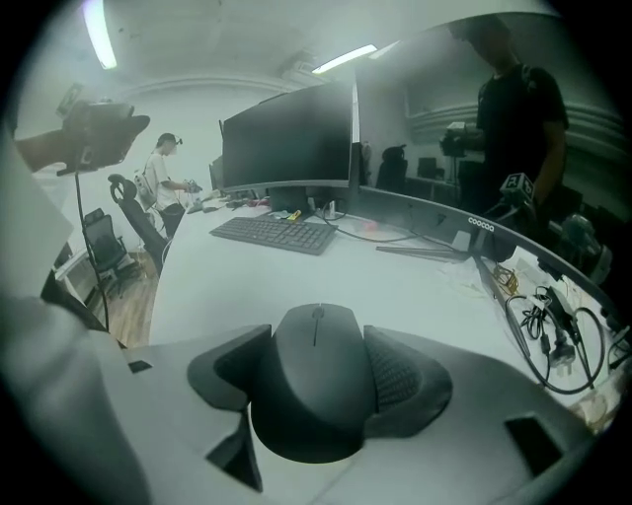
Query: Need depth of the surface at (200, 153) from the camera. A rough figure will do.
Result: About 197 cm
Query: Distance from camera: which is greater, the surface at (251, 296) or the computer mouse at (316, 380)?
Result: The surface at (251, 296)
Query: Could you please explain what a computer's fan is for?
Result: A computer's fan moves air to keep the parts inside from overheating.
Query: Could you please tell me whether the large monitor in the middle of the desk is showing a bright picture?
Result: No, its screen is dark.
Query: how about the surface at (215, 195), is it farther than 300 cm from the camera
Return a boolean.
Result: False
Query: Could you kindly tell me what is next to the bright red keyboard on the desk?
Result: The keyboard is dark, not red.
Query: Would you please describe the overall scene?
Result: This is a wide, fisheye view of an office with a pale desk holding a keyboard, a mouse, monitors and some tangled cables. A person in a light top stands in the background near some office chairs, and a dark figure is reflected in the screen on the right. Long ceiling lights shine overhead.
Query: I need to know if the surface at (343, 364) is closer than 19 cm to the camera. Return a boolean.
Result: True
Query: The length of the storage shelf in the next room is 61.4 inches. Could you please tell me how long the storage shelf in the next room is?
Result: The storage shelf in the next room is 61.4 inches long.
